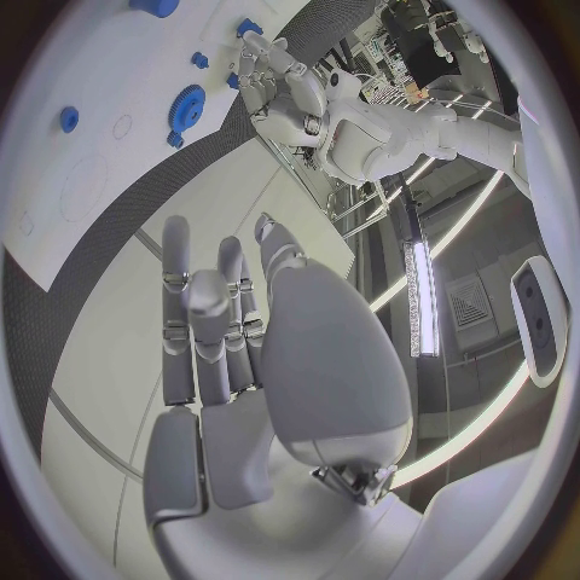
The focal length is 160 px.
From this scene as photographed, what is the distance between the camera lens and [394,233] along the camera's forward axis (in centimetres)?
241.7

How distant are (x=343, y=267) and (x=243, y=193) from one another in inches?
49.59

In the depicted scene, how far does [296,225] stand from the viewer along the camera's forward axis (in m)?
1.461

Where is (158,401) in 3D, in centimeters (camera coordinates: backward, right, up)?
(-95.4, -99.2, -70.6)

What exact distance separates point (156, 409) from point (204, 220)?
1250 mm

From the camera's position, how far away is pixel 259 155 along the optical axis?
1.159 m

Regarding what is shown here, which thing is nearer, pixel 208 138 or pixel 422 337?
pixel 208 138

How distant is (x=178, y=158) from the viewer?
0.249 m

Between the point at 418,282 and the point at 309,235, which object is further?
the point at 309,235

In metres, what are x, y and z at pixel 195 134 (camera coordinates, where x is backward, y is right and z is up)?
(-0.229, -0.169, 0.235)

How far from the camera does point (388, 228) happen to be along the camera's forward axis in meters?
2.535

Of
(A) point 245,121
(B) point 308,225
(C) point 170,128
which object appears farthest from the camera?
(B) point 308,225

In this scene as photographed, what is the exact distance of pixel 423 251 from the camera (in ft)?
1.713

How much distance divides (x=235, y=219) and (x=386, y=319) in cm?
232.0

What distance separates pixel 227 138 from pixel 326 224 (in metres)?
1.319

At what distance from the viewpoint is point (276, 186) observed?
4.250 feet

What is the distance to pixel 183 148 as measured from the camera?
0.767 ft

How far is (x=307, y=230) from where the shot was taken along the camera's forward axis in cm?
151.7

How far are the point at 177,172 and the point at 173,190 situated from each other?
6.1 centimetres

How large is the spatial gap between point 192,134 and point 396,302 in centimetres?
268.0

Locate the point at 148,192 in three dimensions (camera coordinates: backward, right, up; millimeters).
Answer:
(-224, -257, 146)

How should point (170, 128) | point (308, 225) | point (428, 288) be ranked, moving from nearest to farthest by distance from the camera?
1. point (170, 128)
2. point (428, 288)
3. point (308, 225)

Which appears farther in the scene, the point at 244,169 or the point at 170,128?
the point at 244,169
